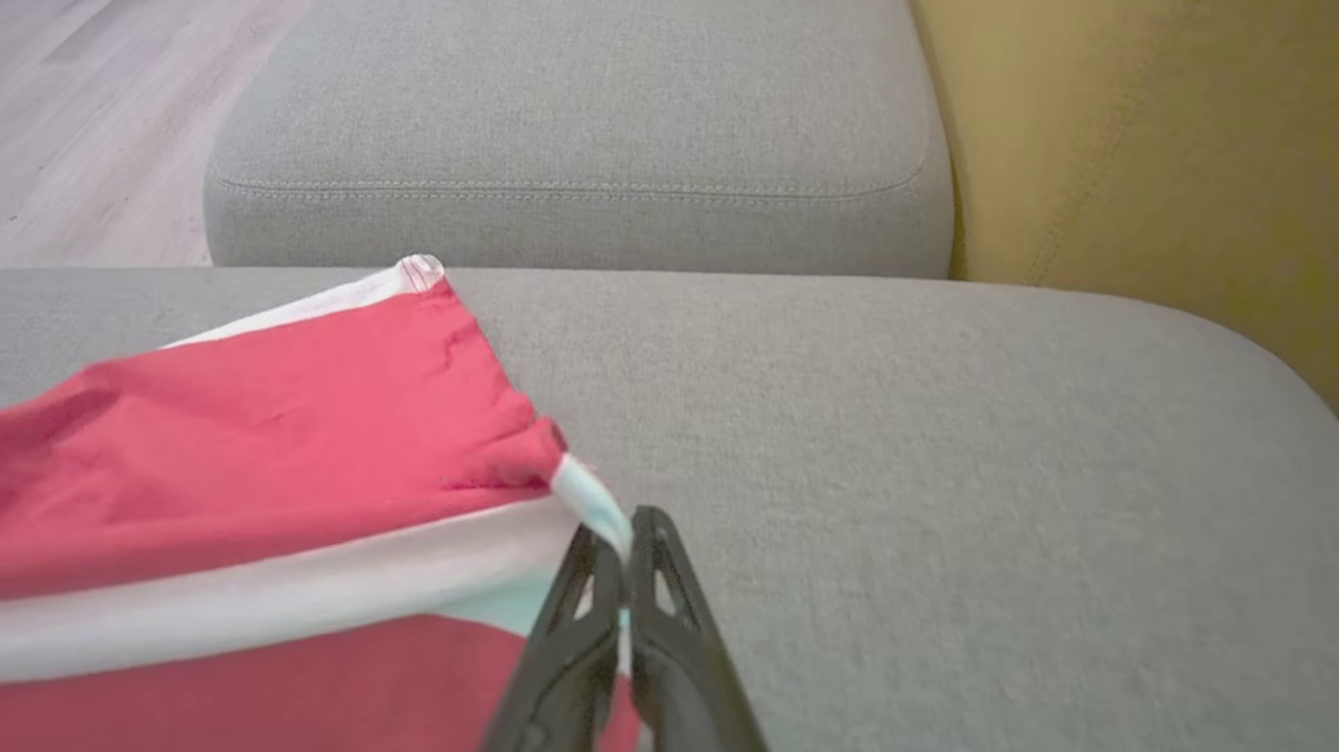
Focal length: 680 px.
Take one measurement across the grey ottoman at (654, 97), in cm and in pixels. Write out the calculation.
Real span ≈ 51.1 cm
Edge pixels: (246, 90), (934, 102)
Span in the image = √((934 - 246)² + (102 - 90)²) = 688 px
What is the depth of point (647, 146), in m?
0.44
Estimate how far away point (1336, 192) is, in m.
0.34
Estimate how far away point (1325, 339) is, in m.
0.41
